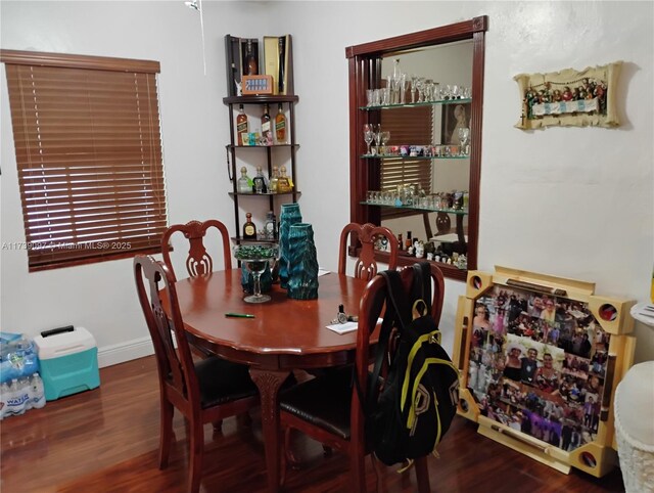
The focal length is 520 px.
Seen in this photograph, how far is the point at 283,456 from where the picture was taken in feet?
7.83

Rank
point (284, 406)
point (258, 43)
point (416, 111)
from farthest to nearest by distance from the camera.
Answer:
point (258, 43) > point (416, 111) > point (284, 406)

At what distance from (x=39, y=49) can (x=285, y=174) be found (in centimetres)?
178

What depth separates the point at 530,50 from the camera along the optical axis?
2.45 m

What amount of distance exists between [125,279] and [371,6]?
240cm

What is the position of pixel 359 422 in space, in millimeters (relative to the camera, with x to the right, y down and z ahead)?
(110, 603, 1792)

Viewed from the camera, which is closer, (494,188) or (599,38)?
(599,38)

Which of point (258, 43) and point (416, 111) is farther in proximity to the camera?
point (258, 43)

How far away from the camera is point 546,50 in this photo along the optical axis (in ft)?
7.86

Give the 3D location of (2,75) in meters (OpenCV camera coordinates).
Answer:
(-1.85, -0.98, 2.99)

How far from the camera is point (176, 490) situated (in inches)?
88.3

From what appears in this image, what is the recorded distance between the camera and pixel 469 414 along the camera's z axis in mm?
2680

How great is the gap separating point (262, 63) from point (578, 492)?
333cm

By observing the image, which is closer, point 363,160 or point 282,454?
point 282,454

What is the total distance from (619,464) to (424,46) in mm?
2308

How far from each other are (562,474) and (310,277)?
142 centimetres

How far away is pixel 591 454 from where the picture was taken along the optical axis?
7.30 ft

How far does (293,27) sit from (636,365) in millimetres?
3071

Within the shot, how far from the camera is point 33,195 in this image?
3.19 m

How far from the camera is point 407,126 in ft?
10.7

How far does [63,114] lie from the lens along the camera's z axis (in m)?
3.23

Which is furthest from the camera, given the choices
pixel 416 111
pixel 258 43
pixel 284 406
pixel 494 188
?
pixel 258 43

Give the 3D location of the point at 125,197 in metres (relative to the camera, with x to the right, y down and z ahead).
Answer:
(-1.37, -0.33, 3.55)
